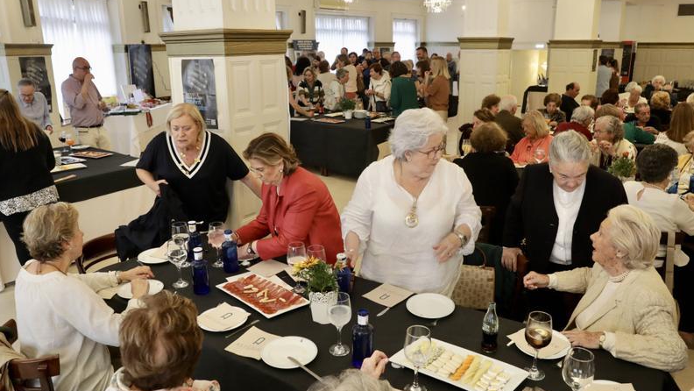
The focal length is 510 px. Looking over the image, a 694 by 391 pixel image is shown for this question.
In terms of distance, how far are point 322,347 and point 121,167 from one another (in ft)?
11.5

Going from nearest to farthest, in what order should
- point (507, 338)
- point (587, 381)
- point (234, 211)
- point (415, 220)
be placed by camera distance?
point (587, 381) < point (507, 338) < point (415, 220) < point (234, 211)

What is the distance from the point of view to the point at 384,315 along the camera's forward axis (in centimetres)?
214

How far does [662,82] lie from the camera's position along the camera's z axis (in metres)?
8.91

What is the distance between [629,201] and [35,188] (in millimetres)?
4195

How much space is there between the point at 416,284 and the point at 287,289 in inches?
25.3

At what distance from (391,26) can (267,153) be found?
56.0 feet

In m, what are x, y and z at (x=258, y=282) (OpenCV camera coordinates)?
(-0.41, 0.41, 2.41)

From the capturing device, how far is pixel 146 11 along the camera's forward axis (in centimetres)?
1072

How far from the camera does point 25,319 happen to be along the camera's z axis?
2070 mm

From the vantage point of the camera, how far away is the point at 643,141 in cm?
578

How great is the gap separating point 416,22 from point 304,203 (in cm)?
1863

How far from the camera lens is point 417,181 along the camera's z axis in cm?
255

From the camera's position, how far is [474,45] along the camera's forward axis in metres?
8.68

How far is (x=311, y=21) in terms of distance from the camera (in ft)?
50.1

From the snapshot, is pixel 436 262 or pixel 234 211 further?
pixel 234 211

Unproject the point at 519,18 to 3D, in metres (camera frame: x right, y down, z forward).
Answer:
(5.60, -5.74, 16.51)

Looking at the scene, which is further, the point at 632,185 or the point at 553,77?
the point at 553,77

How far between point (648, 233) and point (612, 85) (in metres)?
10.1

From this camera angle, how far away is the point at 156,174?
358 centimetres

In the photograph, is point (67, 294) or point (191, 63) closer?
point (67, 294)

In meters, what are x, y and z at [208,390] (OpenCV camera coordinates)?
(-0.43, 0.60, 1.58)

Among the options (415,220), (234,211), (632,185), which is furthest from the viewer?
(234,211)
